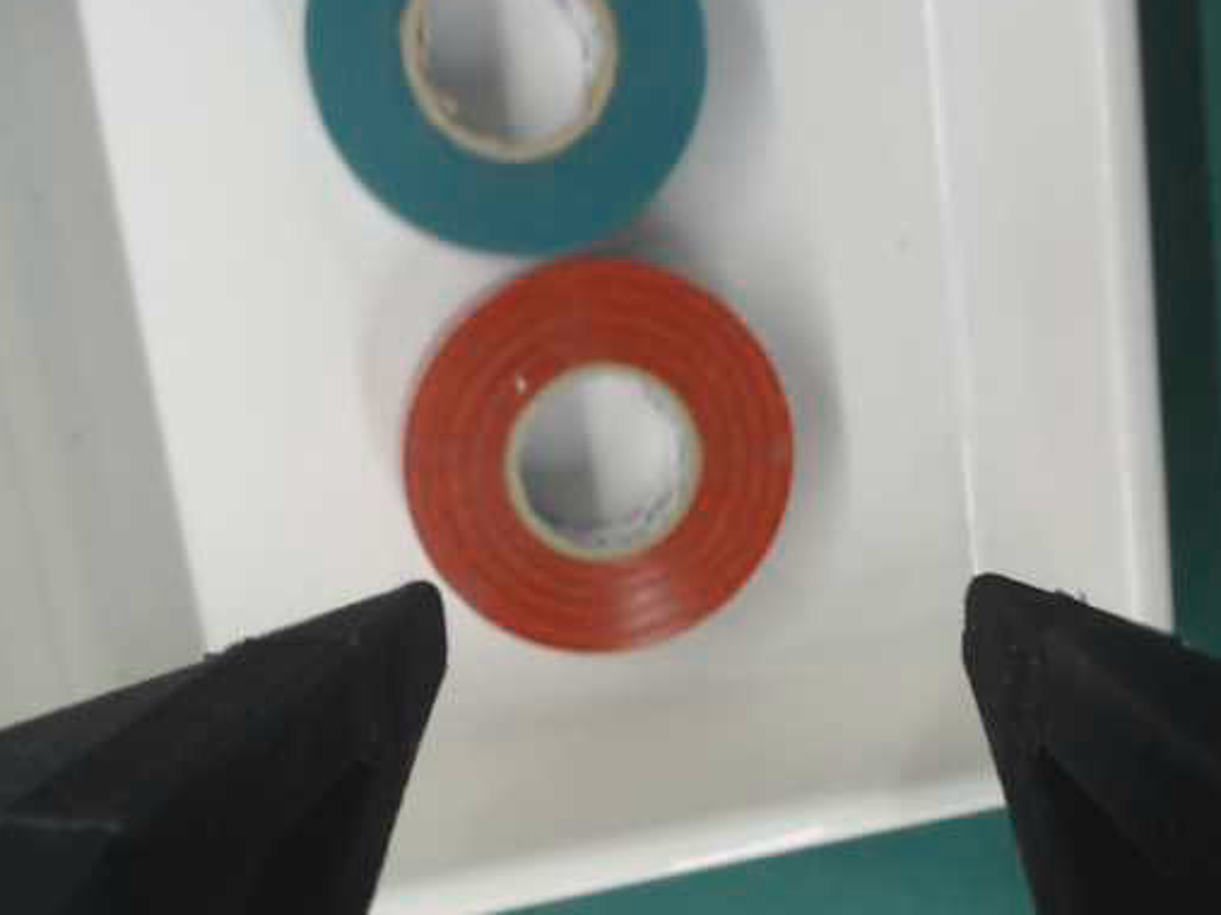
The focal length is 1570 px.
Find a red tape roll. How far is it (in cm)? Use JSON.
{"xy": [579, 314], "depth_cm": 28.6}
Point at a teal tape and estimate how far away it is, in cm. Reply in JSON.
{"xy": [562, 201], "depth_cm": 28.2}
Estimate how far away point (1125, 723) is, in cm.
11.1
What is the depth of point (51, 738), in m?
0.104
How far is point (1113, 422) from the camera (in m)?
0.299
